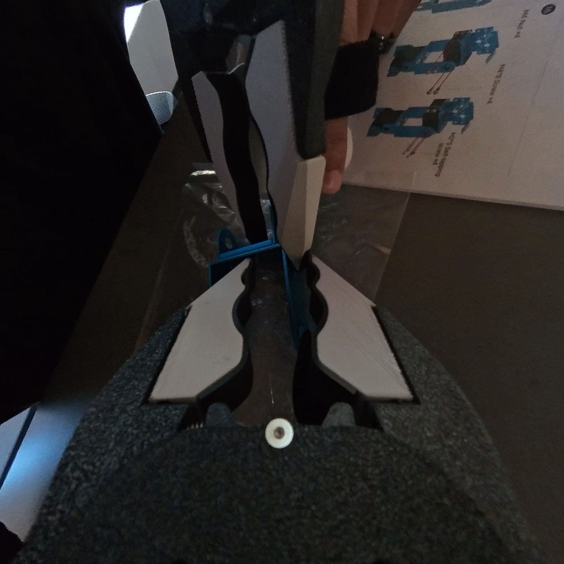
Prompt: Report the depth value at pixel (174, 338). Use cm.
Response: 7.9 centimetres

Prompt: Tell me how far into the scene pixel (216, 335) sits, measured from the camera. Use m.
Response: 0.081 metres

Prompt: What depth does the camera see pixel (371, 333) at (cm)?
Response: 8.1 centimetres

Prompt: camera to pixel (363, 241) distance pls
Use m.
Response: 0.145 metres

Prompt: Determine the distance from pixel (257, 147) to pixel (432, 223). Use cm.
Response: 10.9 centimetres

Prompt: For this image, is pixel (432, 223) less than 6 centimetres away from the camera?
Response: no

